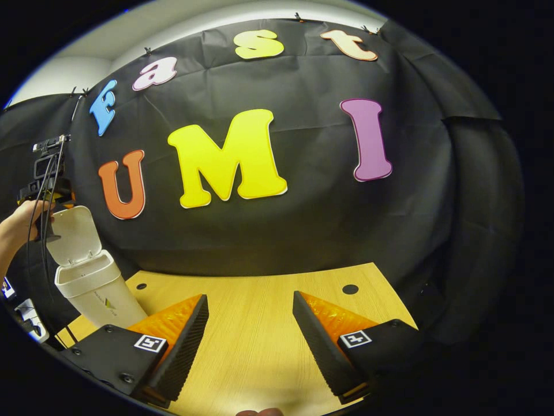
At what distance from the camera does the pale wooden desktop near [259, 345] appear?
33.5 centimetres
Say the depth of the spot at [243, 83].
47.9 centimetres
How far do you reckon the pale wooden desktop near [259, 345] is from the spot at [295, 332]?
10.1 centimetres
What's the distance from my viewpoint to the spot at [114, 309]?
24.7 centimetres
Tell me how far it is between the spot at [240, 141] and the spot at [243, 83].
25.4 centimetres
depth of the spot at [310, 219]
57.3 centimetres
